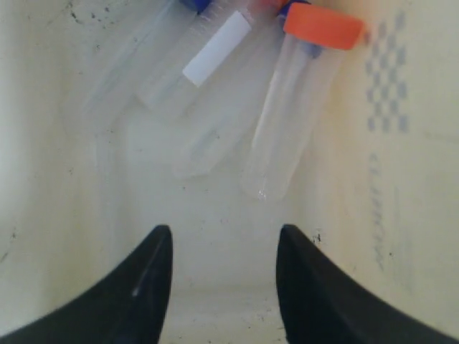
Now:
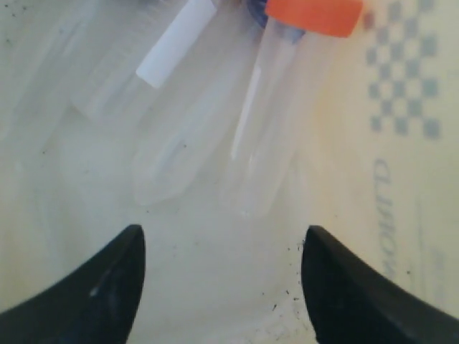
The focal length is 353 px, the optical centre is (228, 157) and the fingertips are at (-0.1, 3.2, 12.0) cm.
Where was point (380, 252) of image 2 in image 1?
[372, 239]
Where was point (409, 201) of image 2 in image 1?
[391, 189]
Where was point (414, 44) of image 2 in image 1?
[393, 55]
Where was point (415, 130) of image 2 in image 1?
[394, 126]
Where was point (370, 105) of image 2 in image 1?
[367, 108]
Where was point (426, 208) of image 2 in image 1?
[401, 193]
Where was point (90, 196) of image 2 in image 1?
[141, 170]
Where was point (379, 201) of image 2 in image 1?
[372, 191]
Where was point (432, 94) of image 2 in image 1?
[404, 95]
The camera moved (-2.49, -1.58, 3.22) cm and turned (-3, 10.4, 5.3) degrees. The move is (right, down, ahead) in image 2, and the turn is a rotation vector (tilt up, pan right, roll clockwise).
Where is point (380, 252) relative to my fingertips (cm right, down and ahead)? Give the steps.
Match in image 1: (372, 239)
Lens distortion: small
With the camera's turn undone = (372, 239) rotated by (3, -10.4, -5.3) degrees = (306, 206)
Parallax in x = 306 − 380 = -74 px
Pixels from centre = 306 − 228 = 78 px
Depth = (focal length × move right − pixels from centre × move ahead) / parallax = (353 × (-2.49) − 78 × 3.22) / (-74) = (-878.97 − 251.16) / (-74) = -1130.13 / (-74) = 15.3 cm
Right of the camera = (x − centre x) × depth / focal length = (380 − 228) × 15.3 / 353 = 6.6 cm
Down from the camera = (y − centre y) × depth / focal length = (252 − 157) × 15.3 / 353 = 4.1 cm
Offset = (right, down, depth) − fingertips = (6.6, 4.1, 15.3) − (-0.1, 3.2, 12.0) = (6.7, 0.9, 3.3) cm
Would closing now pinch that exact spot? no
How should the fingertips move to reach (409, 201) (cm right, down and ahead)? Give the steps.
Match in image 1: (391, 189)
Lens distortion: small
With the camera's turn undone = (391, 189) rotated by (3, -10.4, -5.3) degrees = (320, 158)
Parallax in x = 320 − 409 = -89 px
Pixels from centre = 320 − 228 = 92 px
Depth = (focal length × move right − pixels from centre × move ahead) / parallax = (353 × (-2.49) − 92 × 3.22) / (-89) = (-878.97 − 296.24) / (-89) = -1175.21 / (-89) = 13.2 cm
Right of the camera = (x − centre x) × depth / focal length = (409 − 228) × 13.2 / 353 = 6.8 cm
Down from the camera = (y − centre y) × depth / focal length = (201 − 157) × 13.2 / 353 = 1.6 cm
Offset = (right, down, depth) − fingertips = (6.8, 1.6, 13.2) − (-0.1, 3.2, 12.0) = (6.9, -1.6, 1.2) cm
Would closing now pinch that exact spot? no
